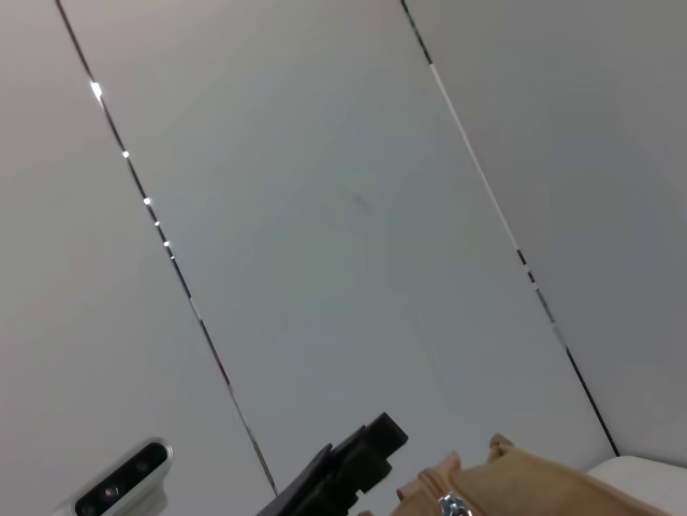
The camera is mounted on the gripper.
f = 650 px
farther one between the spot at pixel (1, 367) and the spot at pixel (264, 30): the spot at pixel (264, 30)
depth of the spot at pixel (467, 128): 86.7 cm
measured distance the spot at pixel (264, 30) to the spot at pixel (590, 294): 51.9 cm
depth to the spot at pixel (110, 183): 76.6 cm
